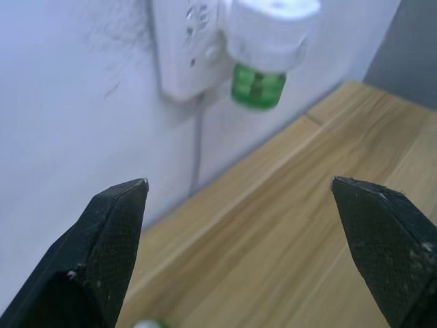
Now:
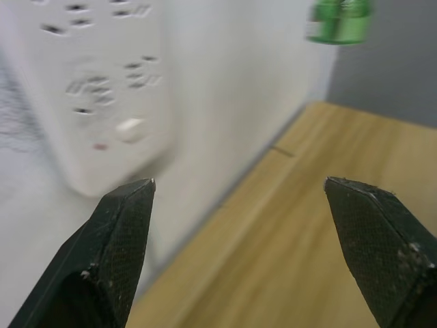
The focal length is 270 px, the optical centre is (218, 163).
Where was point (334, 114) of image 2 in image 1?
[369, 94]
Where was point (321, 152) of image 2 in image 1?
[349, 126]
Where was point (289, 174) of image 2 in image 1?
[314, 140]
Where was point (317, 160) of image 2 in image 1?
[343, 132]
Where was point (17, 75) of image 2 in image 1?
out of view
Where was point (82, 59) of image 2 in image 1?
out of view
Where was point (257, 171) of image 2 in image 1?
[285, 132]
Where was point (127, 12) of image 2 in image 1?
out of view
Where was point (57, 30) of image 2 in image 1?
out of view
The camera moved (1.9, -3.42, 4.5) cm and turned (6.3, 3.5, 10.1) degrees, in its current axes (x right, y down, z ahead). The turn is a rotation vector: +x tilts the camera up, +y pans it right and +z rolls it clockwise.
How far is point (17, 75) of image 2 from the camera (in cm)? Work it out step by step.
Same point in image 1: out of view, so can't triangulate
Depth by eye: about 11.9 cm
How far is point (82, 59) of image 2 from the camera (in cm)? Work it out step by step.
Same point in image 1: out of view, so can't triangulate
Depth by eye: about 13.8 cm
